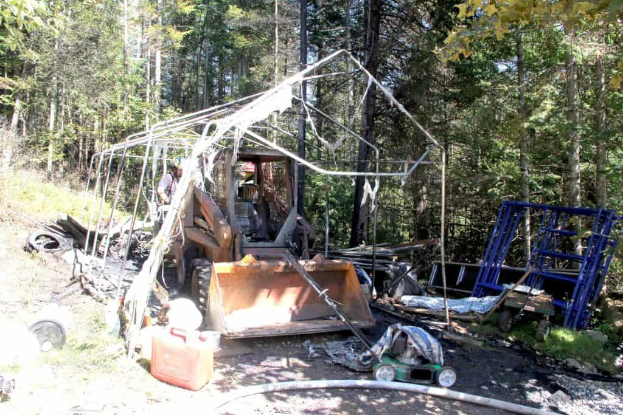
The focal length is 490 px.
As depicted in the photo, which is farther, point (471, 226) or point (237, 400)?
point (471, 226)

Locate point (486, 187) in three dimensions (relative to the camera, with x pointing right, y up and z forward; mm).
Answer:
(3806, 437, 10680)

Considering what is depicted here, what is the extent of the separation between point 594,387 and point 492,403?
5.60ft

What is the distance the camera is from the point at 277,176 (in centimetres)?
816

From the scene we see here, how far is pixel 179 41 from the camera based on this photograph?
28.0 meters

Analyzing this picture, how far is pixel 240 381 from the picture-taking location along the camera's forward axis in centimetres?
507

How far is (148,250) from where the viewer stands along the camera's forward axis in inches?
474

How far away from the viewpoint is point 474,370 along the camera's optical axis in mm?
5793

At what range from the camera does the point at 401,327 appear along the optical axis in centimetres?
533

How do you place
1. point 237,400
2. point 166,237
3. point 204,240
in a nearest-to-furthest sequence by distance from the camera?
point 237,400
point 166,237
point 204,240

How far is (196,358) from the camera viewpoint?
471 centimetres

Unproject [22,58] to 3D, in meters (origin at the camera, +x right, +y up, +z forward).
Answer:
(-10.90, 5.65, 18.53)

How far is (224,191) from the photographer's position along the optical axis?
764 centimetres

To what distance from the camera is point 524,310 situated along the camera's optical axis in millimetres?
7543

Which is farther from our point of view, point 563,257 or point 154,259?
point 563,257

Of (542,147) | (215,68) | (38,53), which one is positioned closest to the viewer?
(542,147)

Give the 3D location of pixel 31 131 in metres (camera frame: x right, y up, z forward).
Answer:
(-11.37, 3.09, 19.95)

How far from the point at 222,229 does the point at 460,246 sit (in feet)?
24.0

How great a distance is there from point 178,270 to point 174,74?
28.2m

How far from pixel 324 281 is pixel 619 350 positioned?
4.18 metres

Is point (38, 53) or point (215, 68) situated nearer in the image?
point (38, 53)

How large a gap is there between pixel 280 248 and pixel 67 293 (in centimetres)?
347

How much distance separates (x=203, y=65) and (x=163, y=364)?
31.4 meters
